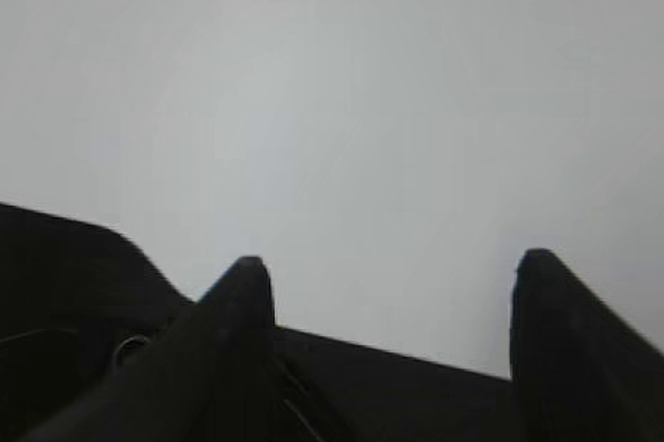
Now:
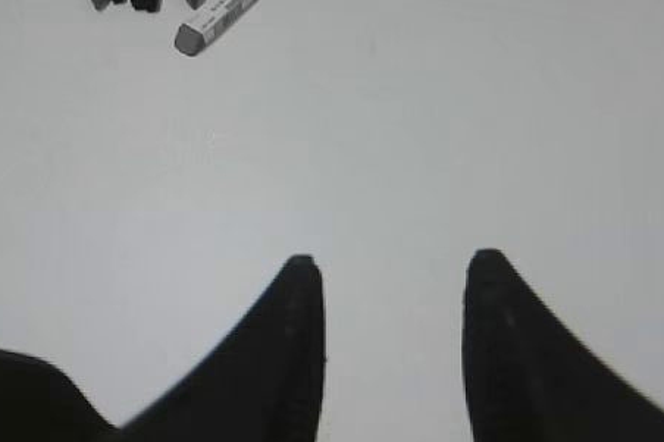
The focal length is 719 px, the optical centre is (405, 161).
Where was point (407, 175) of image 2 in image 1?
[495, 32]
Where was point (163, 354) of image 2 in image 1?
[236, 230]
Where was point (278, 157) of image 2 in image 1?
[346, 7]
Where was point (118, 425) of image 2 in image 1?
[197, 300]
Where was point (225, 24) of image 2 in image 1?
out of view
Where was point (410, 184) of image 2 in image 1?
[498, 43]
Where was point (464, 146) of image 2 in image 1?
out of view
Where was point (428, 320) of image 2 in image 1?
[512, 203]
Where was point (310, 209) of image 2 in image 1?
[384, 71]
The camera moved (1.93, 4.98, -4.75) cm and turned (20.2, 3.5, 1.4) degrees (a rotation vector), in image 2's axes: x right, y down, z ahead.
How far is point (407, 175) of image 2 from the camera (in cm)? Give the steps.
In image 1: (495, 32)
Lens distortion: small
With the camera's turn undone = (495, 32) rotated by (-20.2, -3.5, -1.4) degrees = (450, 287)
Parallax in y = 287 - 175 = 112 px
Pixels from centre = 287 - 161 = 126 px
Depth = (focal length · move down - pixels from centre · move ahead) / parallax = (719 · 4.98 - 126 · (-4.75)) / 112 = (3580.62 - (-598.5)) / 112 = 4179.12 / 112 = 37.3 cm
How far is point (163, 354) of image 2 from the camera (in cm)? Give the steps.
In image 1: (236, 230)
Lens distortion: small
With the camera's turn undone = (236, 230) rotated by (-20.2, -3.5, -1.4) degrees = (173, 516)
Parallax in y = 516 - 354 = 162 px
Pixels from centre = 516 - 161 = 355 px
Depth = (focal length · move down - pixels from centre · move ahead) / parallax = (719 · 4.98 - 355 · (-4.75)) / 162 = (3580.62 - (-1686.25)) / 162 = 5266.87 / 162 = 32.5 cm
